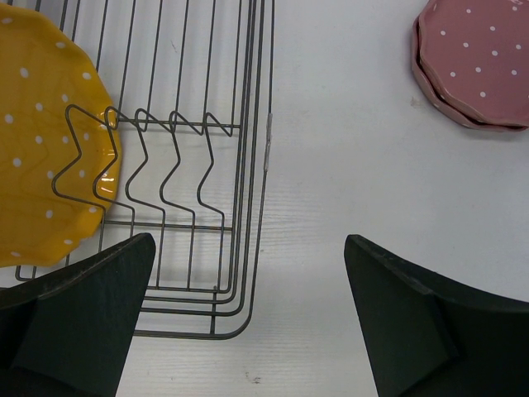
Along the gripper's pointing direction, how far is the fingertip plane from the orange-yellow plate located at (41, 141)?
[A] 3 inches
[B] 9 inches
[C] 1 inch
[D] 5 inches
D
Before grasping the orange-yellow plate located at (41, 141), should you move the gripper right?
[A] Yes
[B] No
B
